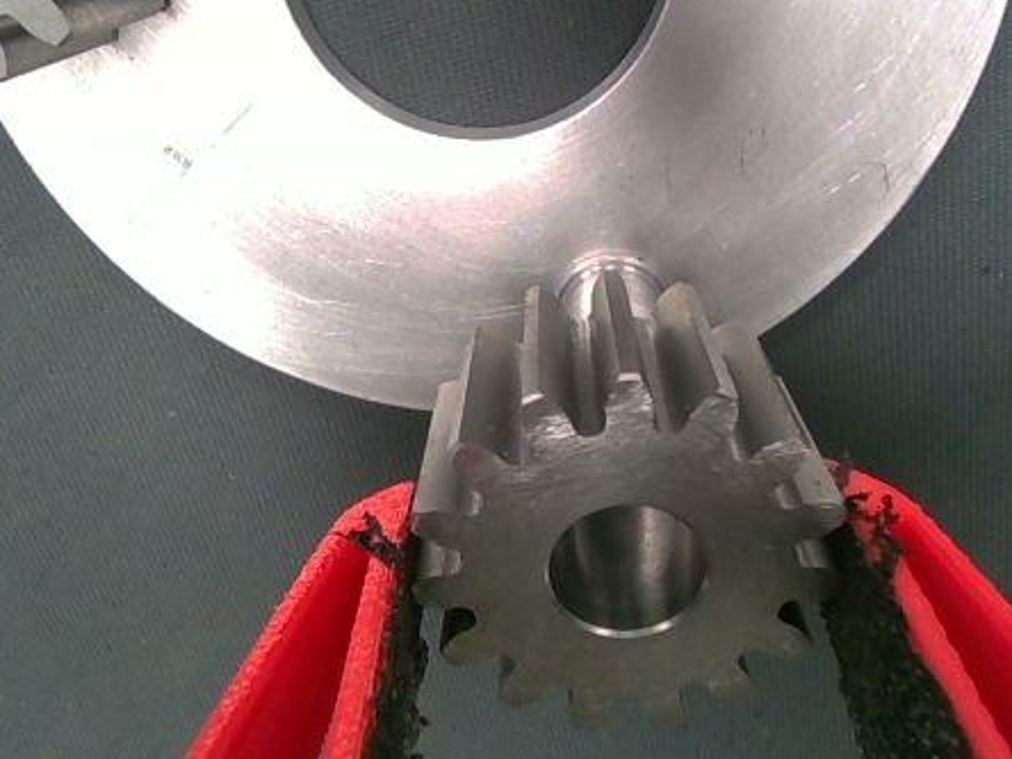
Width of the smaller gear located at <627, 493> greater than 3 inches?

No

how far away is the round silver plate located at <329, 231> from the camera in this shot
A rough figure will do. Write numbers in words.

Five inches

At what distance from the camera does the smaller gear located at <627, 493> appear? A rough figure will do. Write numbers in words.

Three inches

